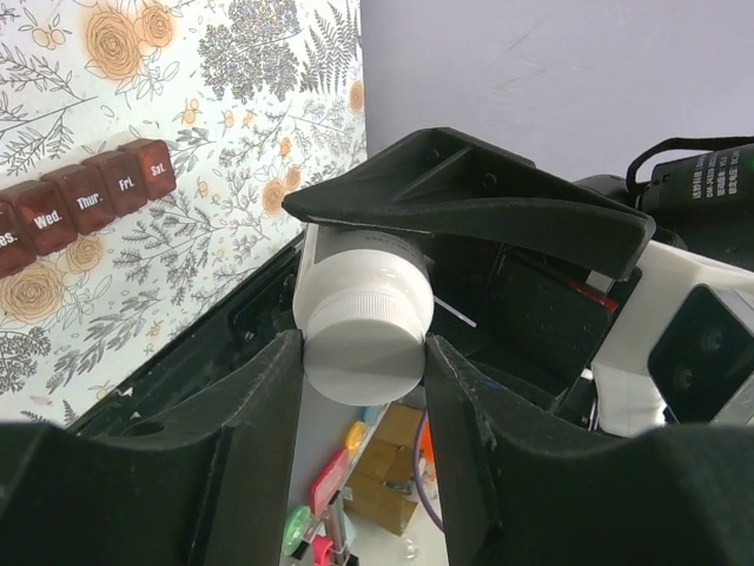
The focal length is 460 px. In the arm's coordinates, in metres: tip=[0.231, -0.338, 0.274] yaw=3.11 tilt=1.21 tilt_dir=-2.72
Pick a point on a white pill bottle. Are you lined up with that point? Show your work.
White pill bottle: at (362, 297)
Spot straight below the gripper: (363, 343)
Offset right in the image ≈ -0.003 m
Offset up in the image ≈ 0.018 m
Image right, in the arm's axes = (cos(yaw), sin(yaw)) = (cos(3.11), sin(3.11)) = (-1.000, 0.032)
Image up, in the arm's axes = (-sin(yaw), cos(yaw)) = (-0.032, -1.000)
Move = offset right · image right + offset up · image up = -0.003 · (-1.000, 0.032) + 0.018 · (-0.032, -1.000) = (0.002, -0.018) m
Goal = tip + move = (0.231, -0.338) + (0.002, -0.018) = (0.233, -0.356) m
Distance to move = √(0.002² + (-0.018)²) = 0.018 m
Lined up (within 0.02 m)? 0.018 < 0.02, so yes
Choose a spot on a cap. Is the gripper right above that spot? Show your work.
Cap: at (365, 335)
Spot straight below the gripper: (363, 343)
Offset right in the image ≈ -0.008 m
Offset up in the image ≈ 0.009 m
Image right, in the arm's axes = (cos(yaw), sin(yaw)) = (cos(3.11), sin(3.11)) = (-1.000, 0.032)
Image up, in the arm's axes = (-sin(yaw), cos(yaw)) = (-0.032, -1.000)
Move = offset right · image right + offset up · image up = -0.008 · (-1.000, 0.032) + 0.009 · (-0.032, -1.000) = (0.008, -0.009) m
Goal = tip + move = (0.231, -0.338) + (0.008, -0.009) = (0.239, -0.347) m
Distance to move = √(0.008² + (-0.009)²) = 0.012 m
Lined up (within 0.02 m)? 0.012 < 0.02, so yes
